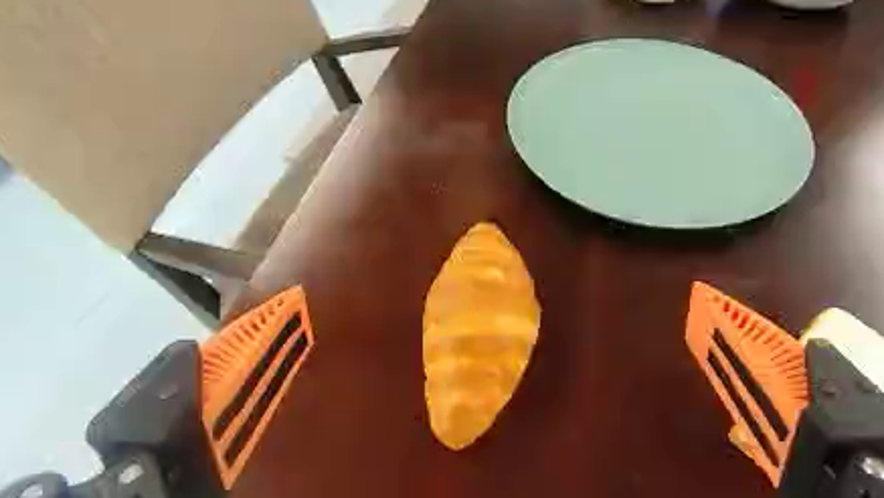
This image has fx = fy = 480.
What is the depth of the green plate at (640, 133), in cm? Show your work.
Real size: about 25.2 cm
Edges: (507, 126), (814, 143)
Apparent size = sqrt((814 - 507)^2 + (143 - 126)^2) = 307 px
Depth = focal length * real size / apparent size = 480 * 25.2 / 307 = 39.4 cm
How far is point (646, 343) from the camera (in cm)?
29.2
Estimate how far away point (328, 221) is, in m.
0.364
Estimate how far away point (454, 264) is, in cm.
28.9
